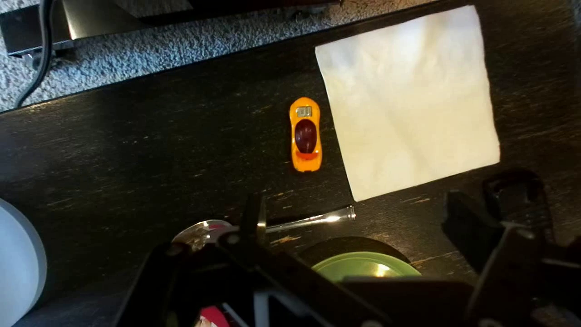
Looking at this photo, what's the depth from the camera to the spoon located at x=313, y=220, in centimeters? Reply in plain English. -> Looking through the camera, the spoon located at x=313, y=220 is about 35.8 centimeters away.
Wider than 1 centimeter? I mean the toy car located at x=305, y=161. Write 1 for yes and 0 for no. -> 1
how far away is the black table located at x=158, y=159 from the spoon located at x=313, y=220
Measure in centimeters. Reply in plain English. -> Taking depth into account, the spoon located at x=313, y=220 and the black table located at x=158, y=159 are 17.6 centimeters apart.
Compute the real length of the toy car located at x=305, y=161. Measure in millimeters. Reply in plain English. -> From one end to the other, the toy car located at x=305, y=161 is roughly 74 millimeters.
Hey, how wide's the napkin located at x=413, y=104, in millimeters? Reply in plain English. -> The real-world width of the napkin located at x=413, y=104 is close to 164 millimeters.
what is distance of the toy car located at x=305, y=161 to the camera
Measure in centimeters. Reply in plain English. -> The estimated depth of the toy car located at x=305, y=161 from the camera is 33.2 centimeters.
